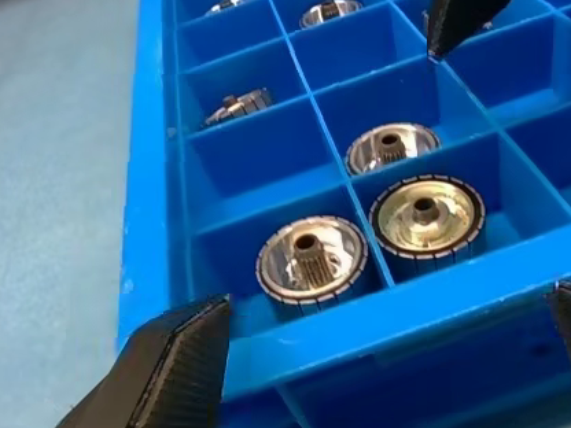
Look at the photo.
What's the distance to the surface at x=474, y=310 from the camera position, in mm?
The surface at x=474, y=310 sits about 102mm away.
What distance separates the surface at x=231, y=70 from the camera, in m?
Around 0.247m.
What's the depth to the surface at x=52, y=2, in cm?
Roughly 50.1cm.
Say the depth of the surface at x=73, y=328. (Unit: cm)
Around 21.0cm.
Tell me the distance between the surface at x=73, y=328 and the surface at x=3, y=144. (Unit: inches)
roughly 6.7in
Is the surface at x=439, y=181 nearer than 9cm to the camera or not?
no
